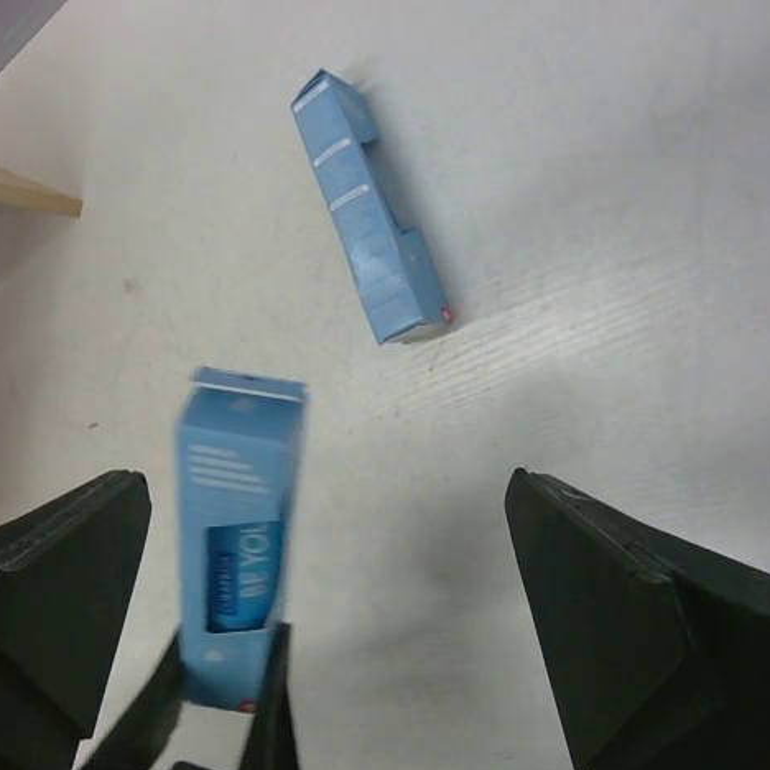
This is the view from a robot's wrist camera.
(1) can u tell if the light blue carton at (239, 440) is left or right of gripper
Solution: left
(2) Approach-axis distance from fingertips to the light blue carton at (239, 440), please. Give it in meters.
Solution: Close to 0.041 m.
